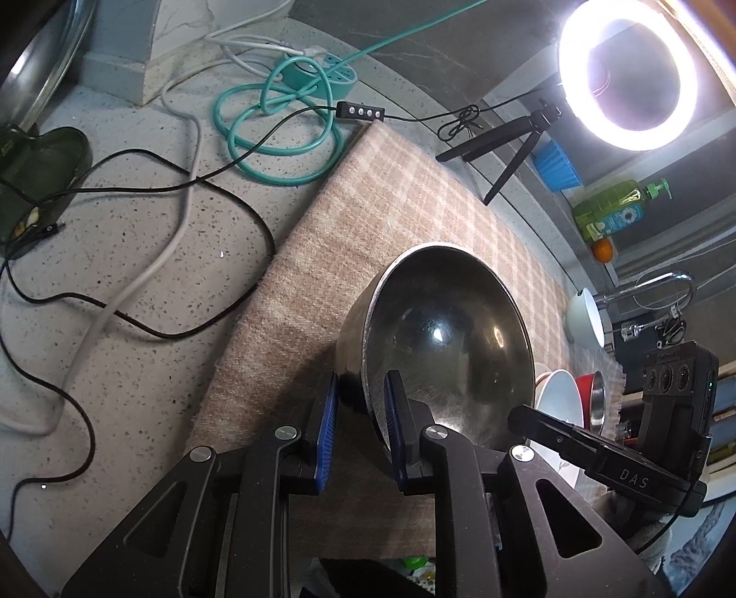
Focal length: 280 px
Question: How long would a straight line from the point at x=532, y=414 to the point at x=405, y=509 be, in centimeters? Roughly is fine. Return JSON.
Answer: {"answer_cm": 12}

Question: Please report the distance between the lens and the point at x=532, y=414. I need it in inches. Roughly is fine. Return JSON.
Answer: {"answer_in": 6}

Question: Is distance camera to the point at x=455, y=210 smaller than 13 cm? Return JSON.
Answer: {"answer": false}

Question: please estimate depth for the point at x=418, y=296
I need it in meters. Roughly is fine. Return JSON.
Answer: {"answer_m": 0.17}

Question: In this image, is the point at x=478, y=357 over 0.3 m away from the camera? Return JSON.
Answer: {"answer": false}

